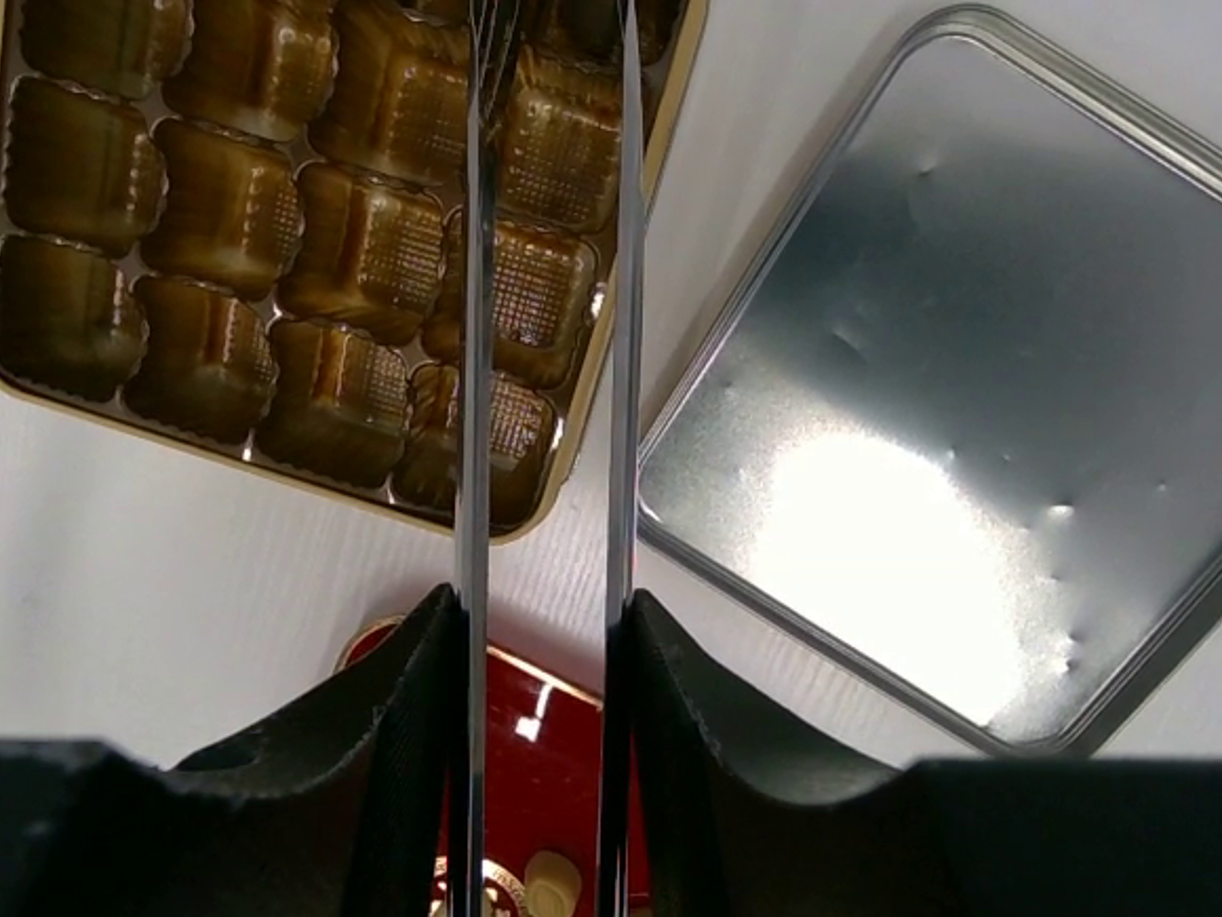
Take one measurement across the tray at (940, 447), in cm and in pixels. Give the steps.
Real span ≈ 19.2 cm
Edges: (846, 665), (1181, 129)
Apparent span = √((1181 - 846)² + (665 - 129)²) = 632 px
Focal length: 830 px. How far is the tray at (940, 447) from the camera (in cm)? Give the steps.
Depth = focal length × real span / apparent span = 830 × 19.2 / 632 = 25.2 cm
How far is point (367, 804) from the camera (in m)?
0.069
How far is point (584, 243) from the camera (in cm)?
26.1
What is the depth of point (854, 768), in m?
0.073
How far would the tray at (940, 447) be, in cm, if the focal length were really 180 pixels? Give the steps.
Depth = focal length × real span / apparent span = 180 × 19.2 / 632 = 5.5 cm
